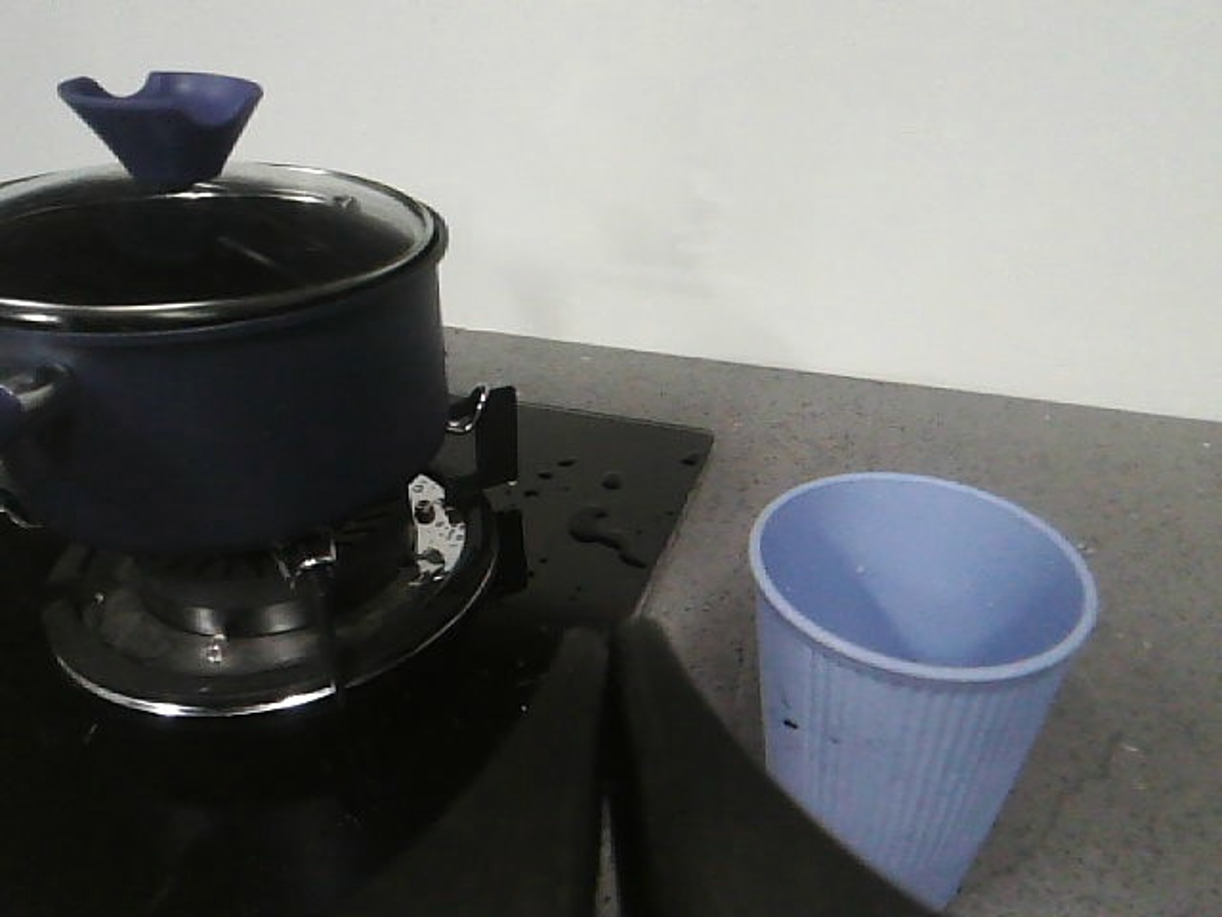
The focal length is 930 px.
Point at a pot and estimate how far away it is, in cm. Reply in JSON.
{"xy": [212, 409], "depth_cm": 28.6}
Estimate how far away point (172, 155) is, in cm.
31.9
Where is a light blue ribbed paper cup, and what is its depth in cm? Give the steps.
Location: (917, 669)
Edges: (759, 599), (1035, 737)
Size in pixels = sqrt((1035 - 759)^2 + (737 - 599)^2) = 309 px
Physical size ≈ 7.4 cm
Depth = focal length * physical size / size in pixels = 930 * 7.4 / 309 = 22.3 cm
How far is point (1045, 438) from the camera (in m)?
0.503
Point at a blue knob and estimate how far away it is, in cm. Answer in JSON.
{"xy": [163, 125], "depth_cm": 30.7}
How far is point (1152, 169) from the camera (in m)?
0.488
